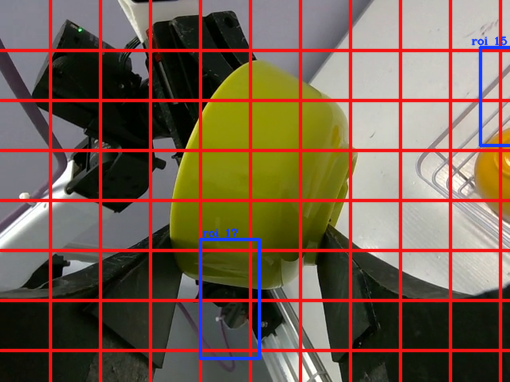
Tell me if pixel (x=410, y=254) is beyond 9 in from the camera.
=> yes
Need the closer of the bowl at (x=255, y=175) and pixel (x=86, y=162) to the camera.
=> the bowl at (x=255, y=175)
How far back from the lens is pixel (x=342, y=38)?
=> 27.3 in
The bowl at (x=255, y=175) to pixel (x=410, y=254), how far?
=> 15.7 in
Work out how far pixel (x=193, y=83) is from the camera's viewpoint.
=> 8.1 in
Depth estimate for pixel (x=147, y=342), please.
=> 4.0 in
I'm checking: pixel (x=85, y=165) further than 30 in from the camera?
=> no
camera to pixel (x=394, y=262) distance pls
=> 17.7 in
